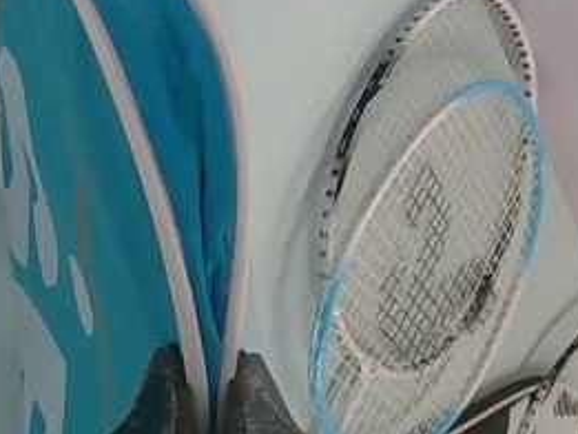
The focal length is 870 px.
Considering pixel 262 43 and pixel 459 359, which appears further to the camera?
pixel 459 359

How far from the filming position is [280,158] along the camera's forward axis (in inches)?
17.03

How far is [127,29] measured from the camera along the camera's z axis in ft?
0.491

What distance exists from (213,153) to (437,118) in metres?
0.369

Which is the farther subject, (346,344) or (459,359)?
(459,359)

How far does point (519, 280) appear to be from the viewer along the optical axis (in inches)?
23.46

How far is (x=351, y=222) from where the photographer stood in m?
0.468

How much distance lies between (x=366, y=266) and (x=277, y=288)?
5.9 cm

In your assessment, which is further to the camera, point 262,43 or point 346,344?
point 346,344

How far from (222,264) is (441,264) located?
16.15 inches

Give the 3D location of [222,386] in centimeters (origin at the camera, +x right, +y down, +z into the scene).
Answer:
(-1.0, 2.4, 12.2)

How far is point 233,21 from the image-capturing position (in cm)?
39.5

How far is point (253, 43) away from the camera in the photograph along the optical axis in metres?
0.406

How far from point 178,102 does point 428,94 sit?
1.244 ft

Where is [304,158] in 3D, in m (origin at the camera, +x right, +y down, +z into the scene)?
(0.007, -0.029, 0.445)

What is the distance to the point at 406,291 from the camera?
1.671ft

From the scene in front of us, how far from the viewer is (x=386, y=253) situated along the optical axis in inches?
19.26
